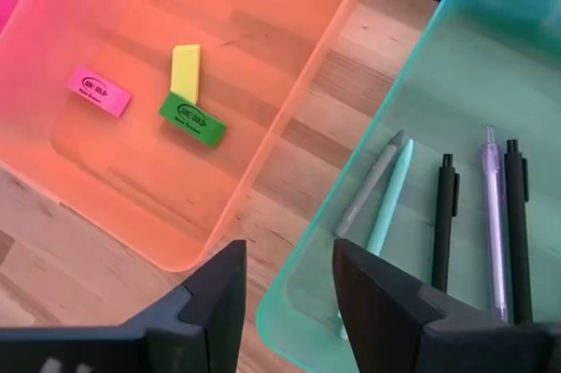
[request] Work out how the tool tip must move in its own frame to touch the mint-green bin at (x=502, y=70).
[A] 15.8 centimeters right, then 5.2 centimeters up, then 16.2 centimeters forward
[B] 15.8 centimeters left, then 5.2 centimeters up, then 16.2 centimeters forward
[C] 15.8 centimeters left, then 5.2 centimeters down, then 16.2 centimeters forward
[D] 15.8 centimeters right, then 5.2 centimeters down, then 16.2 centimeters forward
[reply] [A] 15.8 centimeters right, then 5.2 centimeters up, then 16.2 centimeters forward
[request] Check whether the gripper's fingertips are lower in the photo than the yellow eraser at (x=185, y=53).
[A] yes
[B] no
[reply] [A] yes
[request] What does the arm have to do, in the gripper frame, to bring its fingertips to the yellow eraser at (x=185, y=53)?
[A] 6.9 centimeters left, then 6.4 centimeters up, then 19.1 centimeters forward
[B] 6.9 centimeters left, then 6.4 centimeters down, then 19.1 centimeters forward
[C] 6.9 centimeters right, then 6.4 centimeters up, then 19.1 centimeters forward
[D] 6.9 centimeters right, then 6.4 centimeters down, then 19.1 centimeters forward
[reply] [A] 6.9 centimeters left, then 6.4 centimeters up, then 19.1 centimeters forward
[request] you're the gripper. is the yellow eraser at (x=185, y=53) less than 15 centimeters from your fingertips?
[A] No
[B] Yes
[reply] [A] No
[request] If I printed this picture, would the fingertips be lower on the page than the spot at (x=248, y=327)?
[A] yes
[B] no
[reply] [B] no
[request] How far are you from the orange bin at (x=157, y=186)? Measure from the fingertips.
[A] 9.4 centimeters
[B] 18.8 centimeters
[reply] [B] 18.8 centimeters
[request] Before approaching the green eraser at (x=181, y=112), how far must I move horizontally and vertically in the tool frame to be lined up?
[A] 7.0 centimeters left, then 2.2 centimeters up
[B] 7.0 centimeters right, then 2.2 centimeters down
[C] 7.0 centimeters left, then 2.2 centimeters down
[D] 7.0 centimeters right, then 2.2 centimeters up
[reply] [A] 7.0 centimeters left, then 2.2 centimeters up
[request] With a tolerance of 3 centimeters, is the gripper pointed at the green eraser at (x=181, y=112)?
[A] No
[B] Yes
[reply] [A] No
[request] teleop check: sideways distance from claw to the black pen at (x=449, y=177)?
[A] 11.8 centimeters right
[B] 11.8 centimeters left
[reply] [A] 11.8 centimeters right
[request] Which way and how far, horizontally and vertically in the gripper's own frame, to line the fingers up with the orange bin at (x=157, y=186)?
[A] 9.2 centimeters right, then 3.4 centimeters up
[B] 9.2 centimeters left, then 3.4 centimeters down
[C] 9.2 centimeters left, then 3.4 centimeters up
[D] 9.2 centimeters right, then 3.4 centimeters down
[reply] [B] 9.2 centimeters left, then 3.4 centimeters down
